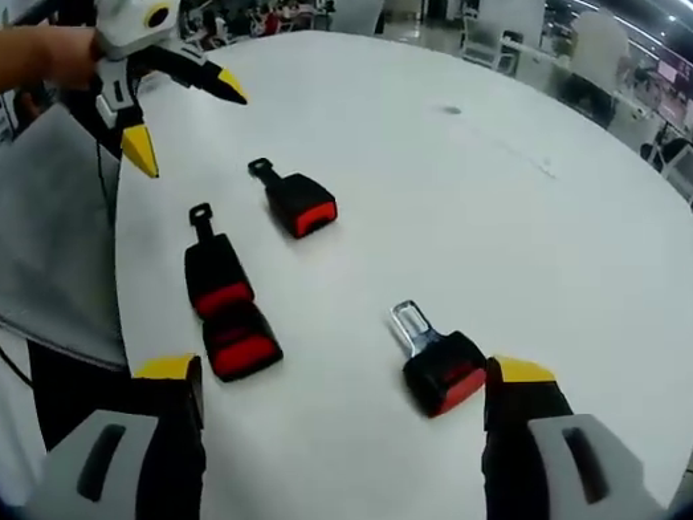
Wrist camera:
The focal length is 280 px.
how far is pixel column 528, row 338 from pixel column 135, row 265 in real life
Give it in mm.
Close to 398 millimetres.
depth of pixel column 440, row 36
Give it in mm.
About 2025 millimetres.
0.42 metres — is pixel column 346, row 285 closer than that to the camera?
yes
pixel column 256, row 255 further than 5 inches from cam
yes
